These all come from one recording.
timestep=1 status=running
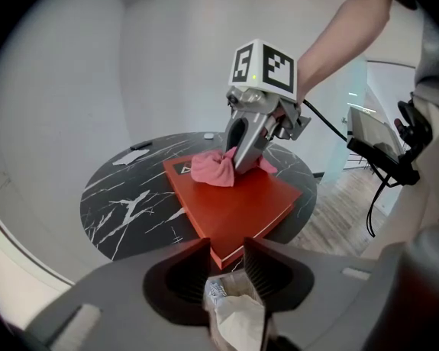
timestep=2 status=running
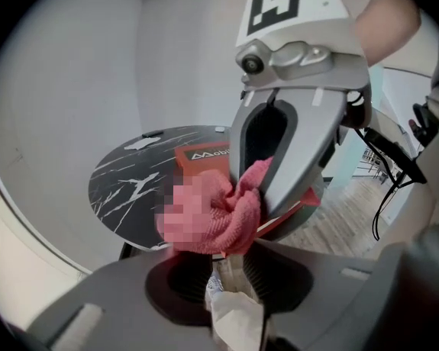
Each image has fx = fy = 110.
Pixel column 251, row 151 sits 11 cm from the camera.
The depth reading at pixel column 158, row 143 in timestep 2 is 41 cm.
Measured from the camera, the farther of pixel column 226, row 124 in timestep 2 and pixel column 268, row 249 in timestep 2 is pixel column 226, row 124 in timestep 2.
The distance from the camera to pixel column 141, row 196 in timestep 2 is 18 cm.
